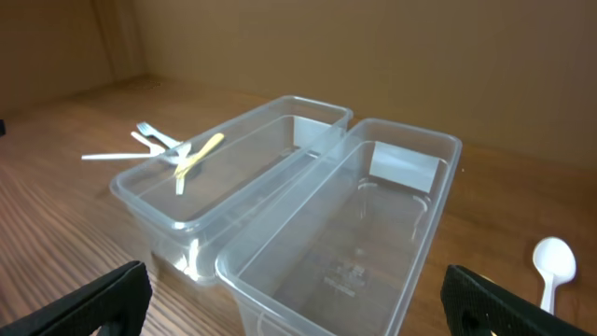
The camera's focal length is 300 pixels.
Q: The container located at (x=318, y=267) vs. the white spoon located at (x=554, y=261) — which is nearer the gripper?
A: container
